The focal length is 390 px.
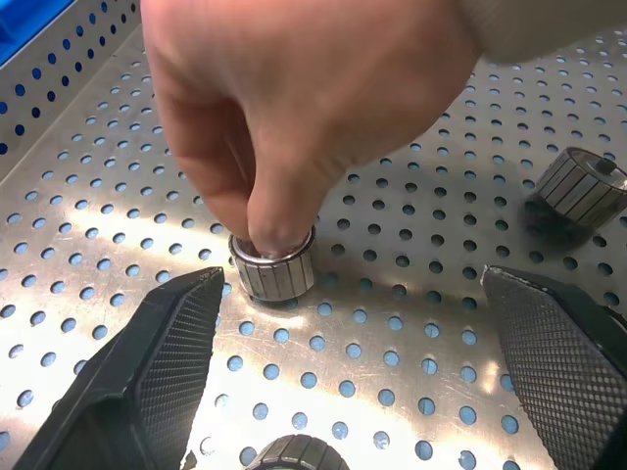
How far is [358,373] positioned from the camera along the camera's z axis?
163 mm

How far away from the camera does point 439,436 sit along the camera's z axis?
15.0 cm

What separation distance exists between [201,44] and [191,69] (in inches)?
0.40

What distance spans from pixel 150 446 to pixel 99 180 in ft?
0.661

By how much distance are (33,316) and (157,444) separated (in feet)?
0.502

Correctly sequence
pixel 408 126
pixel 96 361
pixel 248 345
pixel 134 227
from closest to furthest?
1. pixel 96 361
2. pixel 408 126
3. pixel 248 345
4. pixel 134 227

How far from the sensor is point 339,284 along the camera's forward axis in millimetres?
185

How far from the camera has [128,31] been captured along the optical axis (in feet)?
0.939

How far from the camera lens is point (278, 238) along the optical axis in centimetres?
11.7

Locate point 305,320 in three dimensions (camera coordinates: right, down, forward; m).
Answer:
(-0.001, 0.039, 0.176)

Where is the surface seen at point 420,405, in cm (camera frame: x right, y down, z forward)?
(4.6, 7.0, 15.6)

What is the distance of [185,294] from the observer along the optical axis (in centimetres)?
7.9

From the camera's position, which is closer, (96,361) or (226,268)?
(96,361)

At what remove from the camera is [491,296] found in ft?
0.328

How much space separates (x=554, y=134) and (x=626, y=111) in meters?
0.060

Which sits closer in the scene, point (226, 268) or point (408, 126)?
point (408, 126)

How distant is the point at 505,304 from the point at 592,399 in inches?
1.21

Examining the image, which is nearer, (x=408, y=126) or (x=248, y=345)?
(x=408, y=126)

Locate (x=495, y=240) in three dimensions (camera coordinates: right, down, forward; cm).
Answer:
(9.6, 0.3, 19.8)

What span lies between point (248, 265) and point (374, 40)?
10.3 centimetres

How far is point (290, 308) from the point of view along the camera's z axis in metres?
0.179

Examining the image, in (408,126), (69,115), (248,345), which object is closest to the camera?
(408,126)

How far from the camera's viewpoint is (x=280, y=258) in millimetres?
152
